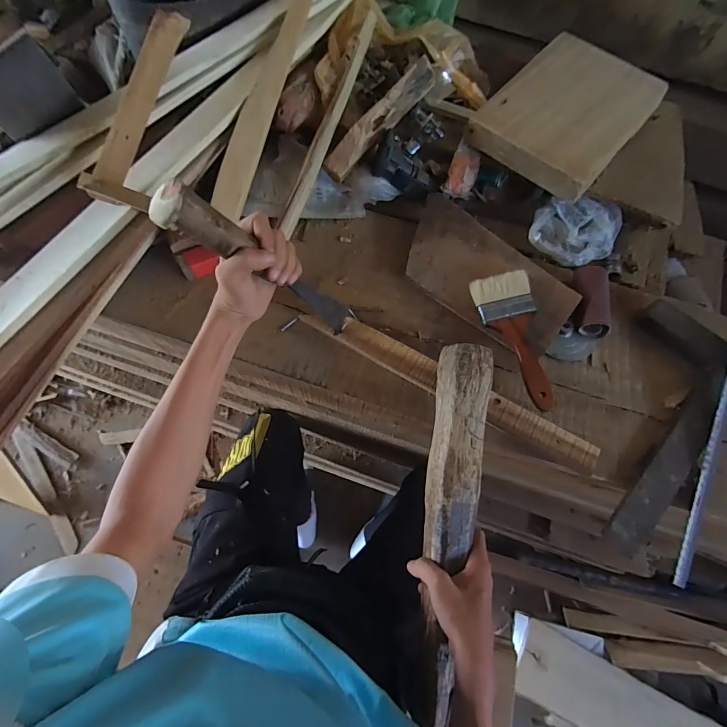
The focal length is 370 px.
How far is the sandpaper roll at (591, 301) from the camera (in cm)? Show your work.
Opposite edges: (590, 264), (596, 338)
Physical size ≈ 10.3 cm
Size in the image = √((596 − 590)² + (338 − 264)²) = 74 px
Distance from the camera = focal length × physical size / size in the image = 370 × 10.3 / 74 = 51.5 cm
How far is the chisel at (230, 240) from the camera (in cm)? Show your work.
Opposite edges: (153, 193), (342, 327)
Physical size ≈ 23.6 cm
Size in the image = √((342 − 153)² + (327 − 193)²) = 232 px
Distance from the camera = focal length × physical size / size in the image = 370 × 23.6 / 232 = 37.6 cm
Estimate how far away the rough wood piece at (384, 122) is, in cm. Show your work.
Opposite edges: (432, 65), (328, 171)
Physical size ≈ 21.6 cm
Size in the image = √((432 − 328)² + (171 − 65)²) = 148 px
Distance from the camera = focal length × physical size / size in the image = 370 × 21.6 / 148 = 54.0 cm
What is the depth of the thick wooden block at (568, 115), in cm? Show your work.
Opposite edges: (612, 54), (513, 170)
Physical size ≈ 23.2 cm
Size in the image = √((612 − 513)² + (170 − 54)²) = 153 px
Distance from the camera = focal length × physical size / size in the image = 370 × 23.2 / 153 = 56.1 cm
